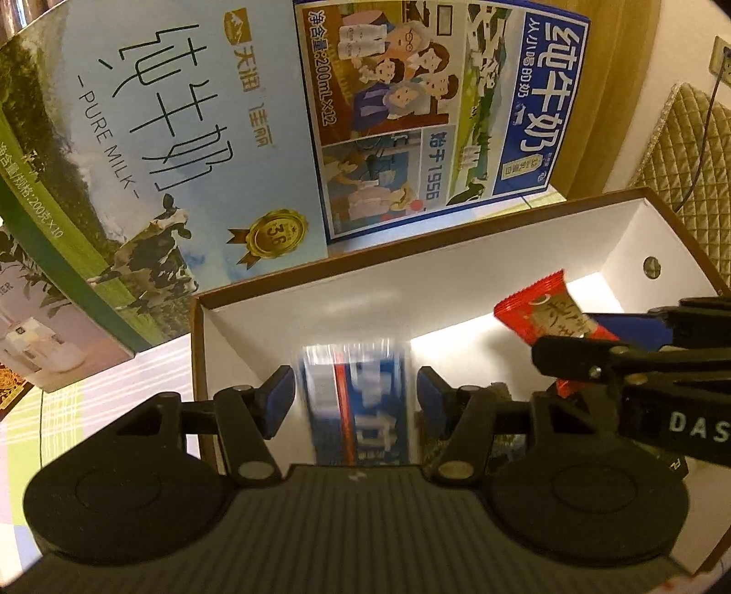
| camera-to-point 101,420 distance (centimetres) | 22.6 |
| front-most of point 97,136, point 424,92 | point 97,136 |
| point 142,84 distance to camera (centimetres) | 11.7 |
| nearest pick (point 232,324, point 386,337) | point 232,324 |
